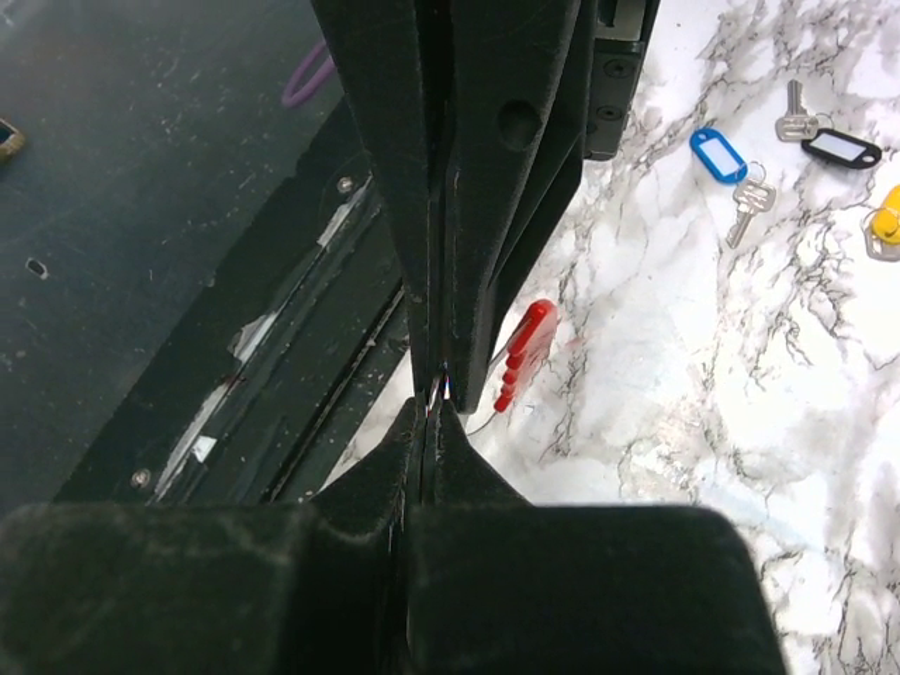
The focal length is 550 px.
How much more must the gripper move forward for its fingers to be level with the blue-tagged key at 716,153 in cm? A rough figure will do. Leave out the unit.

25

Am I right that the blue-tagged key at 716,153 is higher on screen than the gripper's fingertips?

yes

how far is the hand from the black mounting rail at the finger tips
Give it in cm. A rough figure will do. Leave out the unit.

27

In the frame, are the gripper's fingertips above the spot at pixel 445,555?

yes

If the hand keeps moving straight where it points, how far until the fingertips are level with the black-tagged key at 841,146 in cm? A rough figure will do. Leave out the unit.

24

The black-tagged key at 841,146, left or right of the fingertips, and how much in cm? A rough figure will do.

26 to the right

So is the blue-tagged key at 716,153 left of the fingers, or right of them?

right

